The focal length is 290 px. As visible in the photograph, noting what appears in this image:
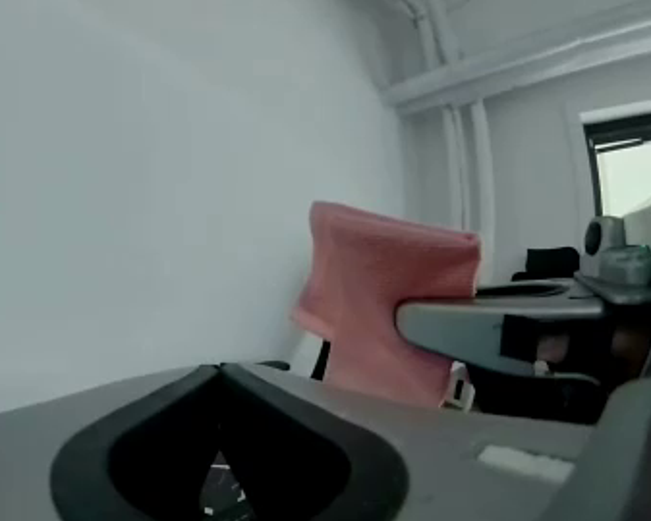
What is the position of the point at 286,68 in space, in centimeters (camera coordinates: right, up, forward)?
(-13.0, 90.5, 120.8)

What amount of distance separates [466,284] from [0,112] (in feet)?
3.466

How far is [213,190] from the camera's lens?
966mm

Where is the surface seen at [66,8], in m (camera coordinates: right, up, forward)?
(-0.772, 0.831, 0.470)

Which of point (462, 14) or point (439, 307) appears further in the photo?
point (462, 14)

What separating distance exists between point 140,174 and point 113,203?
132 millimetres

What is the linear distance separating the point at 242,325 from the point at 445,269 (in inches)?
40.65

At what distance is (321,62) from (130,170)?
1.199 meters

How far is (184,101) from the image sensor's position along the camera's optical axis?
84.7 cm

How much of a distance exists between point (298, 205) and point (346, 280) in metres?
1.138

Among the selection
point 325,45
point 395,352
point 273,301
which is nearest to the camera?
point 395,352

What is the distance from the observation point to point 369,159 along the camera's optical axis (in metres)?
1.711

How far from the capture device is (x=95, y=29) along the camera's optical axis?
1.851 feet

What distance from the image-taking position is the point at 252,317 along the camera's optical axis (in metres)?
1.122

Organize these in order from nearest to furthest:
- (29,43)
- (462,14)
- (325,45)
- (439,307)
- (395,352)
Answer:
1. (439,307)
2. (395,352)
3. (29,43)
4. (325,45)
5. (462,14)

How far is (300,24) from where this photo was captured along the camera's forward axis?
4.180ft

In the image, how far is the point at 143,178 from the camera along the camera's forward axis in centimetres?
76.9

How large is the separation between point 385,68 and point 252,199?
5.129 feet

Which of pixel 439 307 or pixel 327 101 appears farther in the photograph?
pixel 327 101

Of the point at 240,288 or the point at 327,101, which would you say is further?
the point at 327,101

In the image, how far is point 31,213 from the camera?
52.1 cm

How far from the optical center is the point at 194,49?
85.0cm

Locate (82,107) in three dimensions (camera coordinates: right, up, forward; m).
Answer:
(-0.704, 0.462, 0.586)
